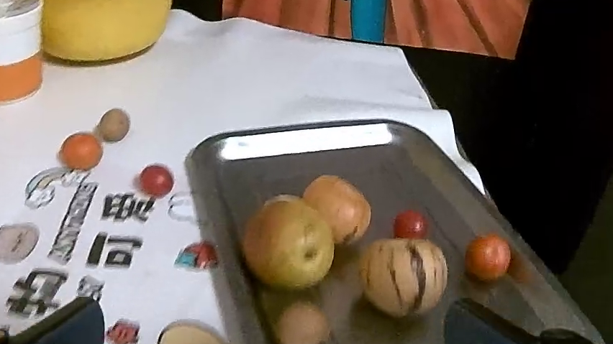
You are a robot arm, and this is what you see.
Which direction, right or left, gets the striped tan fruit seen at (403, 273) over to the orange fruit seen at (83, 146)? left
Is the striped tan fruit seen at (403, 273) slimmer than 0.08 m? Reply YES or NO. YES
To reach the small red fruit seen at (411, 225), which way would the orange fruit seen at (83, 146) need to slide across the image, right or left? right
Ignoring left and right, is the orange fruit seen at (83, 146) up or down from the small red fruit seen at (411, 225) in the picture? up
